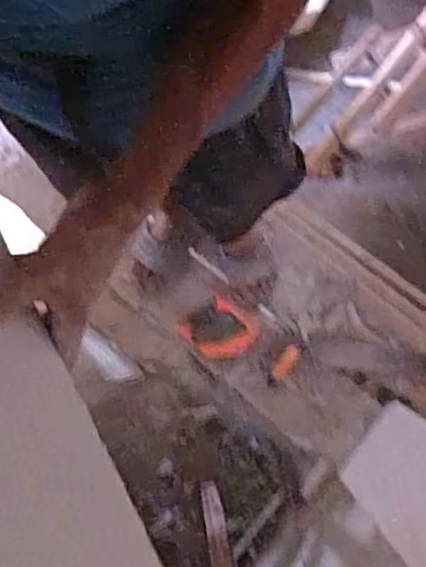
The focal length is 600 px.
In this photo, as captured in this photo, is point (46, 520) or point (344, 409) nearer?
point (46, 520)

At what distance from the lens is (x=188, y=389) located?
104.29 inches

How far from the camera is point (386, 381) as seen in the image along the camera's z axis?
1.330 metres

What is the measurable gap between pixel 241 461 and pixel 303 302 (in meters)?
1.371

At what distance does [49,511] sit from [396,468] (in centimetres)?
93.0

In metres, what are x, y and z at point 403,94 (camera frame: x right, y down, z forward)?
(0.443, -0.436, 1.320)

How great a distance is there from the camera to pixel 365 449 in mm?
1270

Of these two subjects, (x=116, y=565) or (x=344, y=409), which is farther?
(x=344, y=409)

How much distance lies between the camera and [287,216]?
1408 millimetres

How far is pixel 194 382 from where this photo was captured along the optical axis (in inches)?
104.74

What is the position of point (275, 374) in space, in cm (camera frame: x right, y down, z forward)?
(14.1, 19.5, 131.6)

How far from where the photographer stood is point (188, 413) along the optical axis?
2.607 metres

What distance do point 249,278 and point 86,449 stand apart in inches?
38.38

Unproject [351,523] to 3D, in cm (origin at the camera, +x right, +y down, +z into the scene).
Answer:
(41.2, 69.1, 176.4)

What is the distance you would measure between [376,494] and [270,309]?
43.7 centimetres

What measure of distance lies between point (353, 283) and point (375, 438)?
13.58 inches

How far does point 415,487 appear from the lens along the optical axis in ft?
3.489

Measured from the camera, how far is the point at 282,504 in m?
2.379

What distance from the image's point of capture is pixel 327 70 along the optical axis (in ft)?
7.422

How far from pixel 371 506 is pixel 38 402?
3.014 feet
